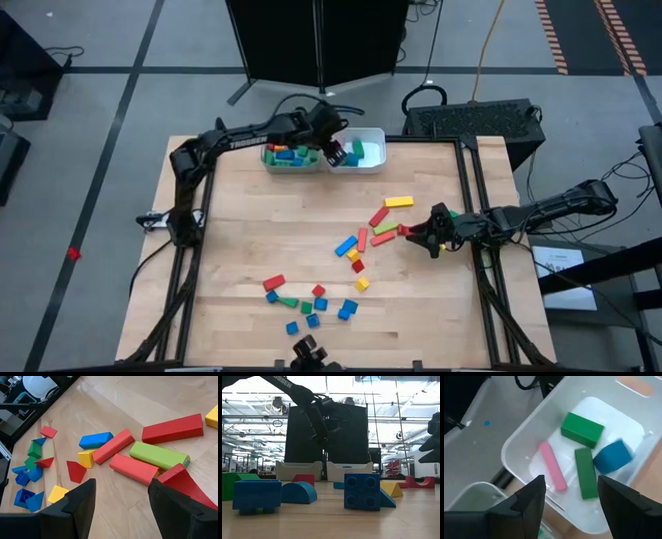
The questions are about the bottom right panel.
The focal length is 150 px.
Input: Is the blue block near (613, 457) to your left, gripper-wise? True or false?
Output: false
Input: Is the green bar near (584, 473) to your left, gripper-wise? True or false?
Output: false
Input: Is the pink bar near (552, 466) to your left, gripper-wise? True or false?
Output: true
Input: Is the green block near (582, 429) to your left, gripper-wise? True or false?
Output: false
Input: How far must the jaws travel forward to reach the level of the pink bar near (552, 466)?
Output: Estimated 99 mm.
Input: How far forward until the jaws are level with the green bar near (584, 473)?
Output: 92 mm ahead.
